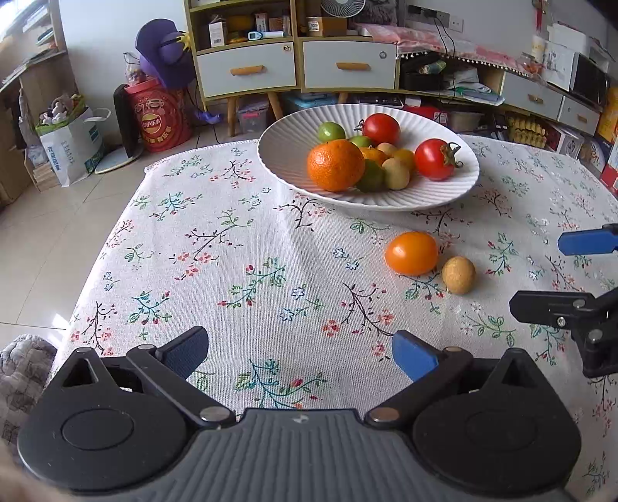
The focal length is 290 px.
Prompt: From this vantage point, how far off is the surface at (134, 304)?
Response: 19.0cm

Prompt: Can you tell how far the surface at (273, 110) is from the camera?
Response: 103.7cm

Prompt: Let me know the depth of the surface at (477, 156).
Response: 30.4cm

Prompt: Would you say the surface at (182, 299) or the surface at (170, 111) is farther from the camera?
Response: the surface at (170, 111)

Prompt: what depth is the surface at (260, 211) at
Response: 24.7cm

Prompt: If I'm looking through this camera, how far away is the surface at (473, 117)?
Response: 103.1cm

